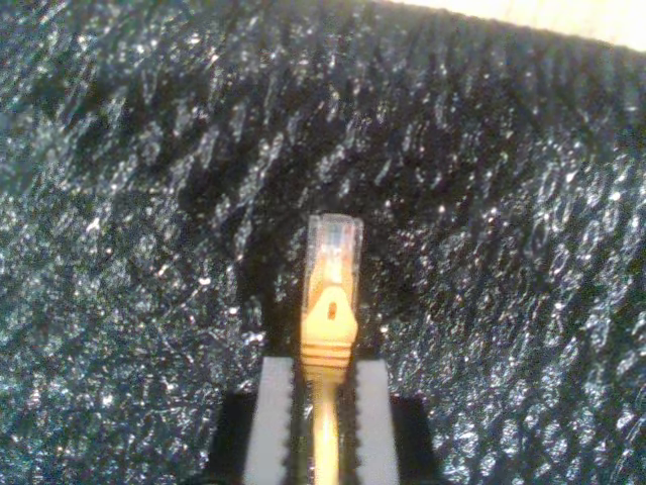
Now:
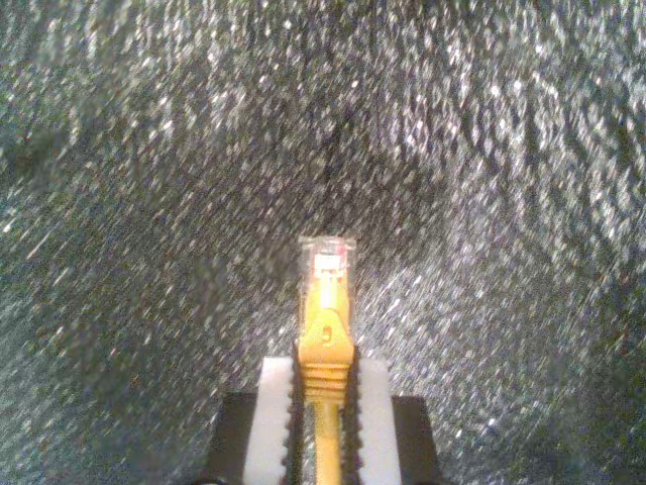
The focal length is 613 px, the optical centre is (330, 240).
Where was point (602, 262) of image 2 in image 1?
out of view
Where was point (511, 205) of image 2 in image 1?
out of view
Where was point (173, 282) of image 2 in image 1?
out of view
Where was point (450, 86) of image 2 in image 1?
out of view
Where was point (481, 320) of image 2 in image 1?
out of view
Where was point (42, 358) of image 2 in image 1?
out of view
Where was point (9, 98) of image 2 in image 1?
out of view
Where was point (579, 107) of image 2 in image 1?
out of view
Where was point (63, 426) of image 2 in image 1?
out of view
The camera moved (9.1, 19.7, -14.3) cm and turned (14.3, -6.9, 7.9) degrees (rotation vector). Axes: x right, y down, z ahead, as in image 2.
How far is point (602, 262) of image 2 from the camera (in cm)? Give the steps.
Match in image 1: out of view, so can't triangulate
Depth by eye: about 31.1 cm
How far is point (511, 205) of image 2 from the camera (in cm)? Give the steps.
Match in image 1: out of view, so can't triangulate
Depth by eye: about 30.6 cm
